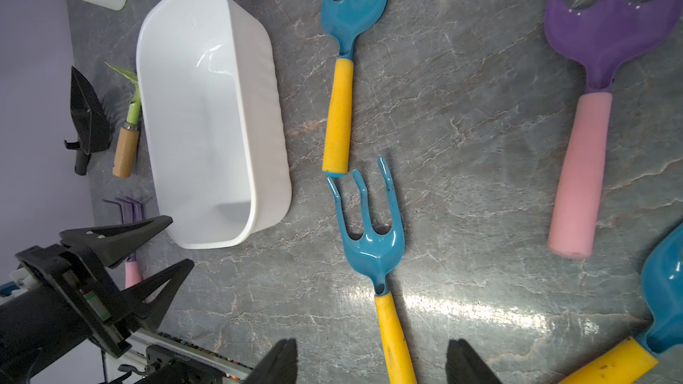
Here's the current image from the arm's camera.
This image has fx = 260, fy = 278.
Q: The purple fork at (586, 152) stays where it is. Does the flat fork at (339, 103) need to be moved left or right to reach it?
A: right
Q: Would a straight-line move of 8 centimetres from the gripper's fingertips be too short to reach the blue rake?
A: Yes
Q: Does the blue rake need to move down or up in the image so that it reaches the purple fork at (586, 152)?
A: up
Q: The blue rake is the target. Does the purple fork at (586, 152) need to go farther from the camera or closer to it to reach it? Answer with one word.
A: farther
